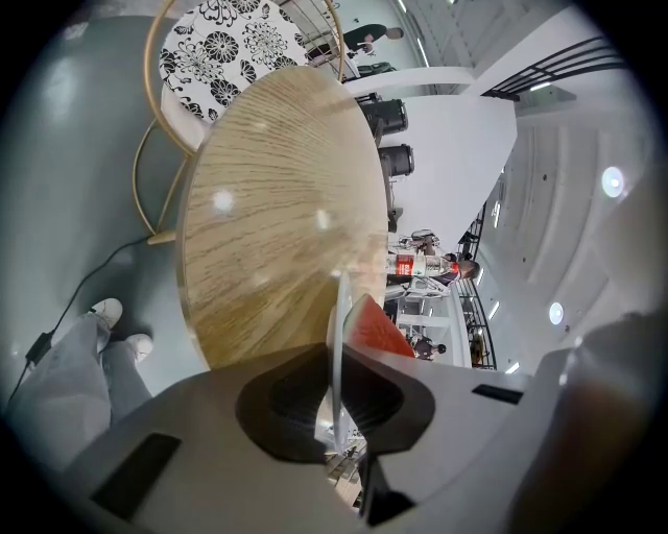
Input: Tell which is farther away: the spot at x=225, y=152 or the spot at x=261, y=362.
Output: the spot at x=261, y=362
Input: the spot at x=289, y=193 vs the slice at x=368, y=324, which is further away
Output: the slice at x=368, y=324
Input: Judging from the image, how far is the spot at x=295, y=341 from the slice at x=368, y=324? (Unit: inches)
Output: 2.6 inches
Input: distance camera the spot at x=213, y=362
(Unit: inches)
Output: 2.0 inches
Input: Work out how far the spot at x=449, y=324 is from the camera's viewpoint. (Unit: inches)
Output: 138.1 inches
